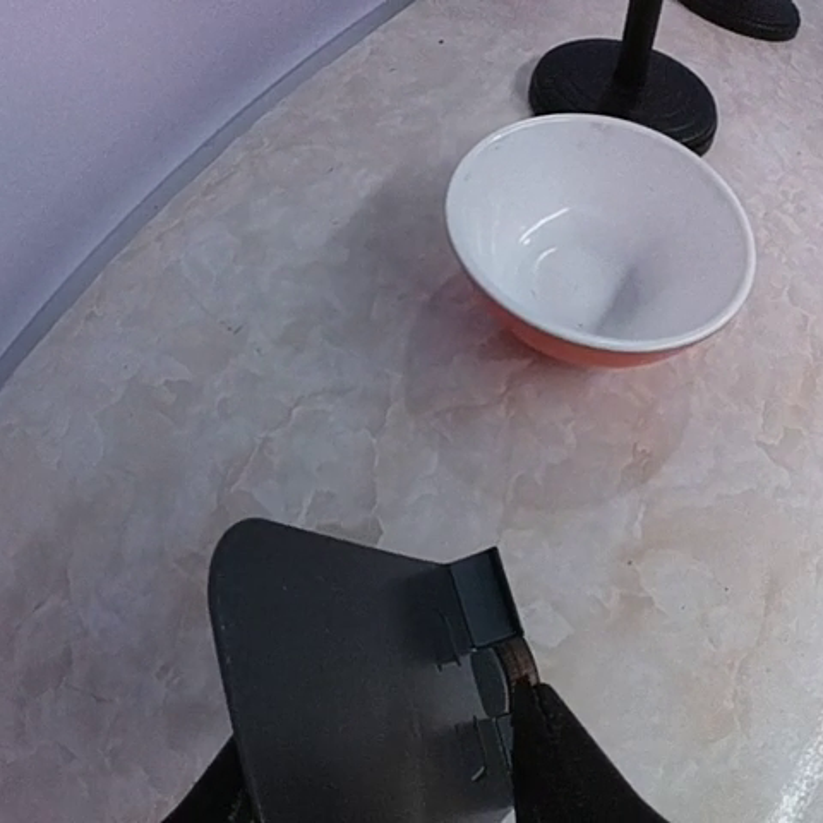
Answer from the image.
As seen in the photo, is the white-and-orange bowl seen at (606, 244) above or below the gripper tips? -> The white-and-orange bowl seen at (606, 244) appears above the gripper tips in the photo.
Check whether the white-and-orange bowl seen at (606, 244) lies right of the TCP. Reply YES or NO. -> YES.
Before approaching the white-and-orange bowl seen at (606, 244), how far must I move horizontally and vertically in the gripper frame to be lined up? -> The gripper should go 9 centimeters to the right and 4 centimeters up.
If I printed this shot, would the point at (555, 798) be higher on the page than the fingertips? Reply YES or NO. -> NO.
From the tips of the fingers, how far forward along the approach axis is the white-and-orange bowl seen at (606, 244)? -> Looks like 19 centimeters.
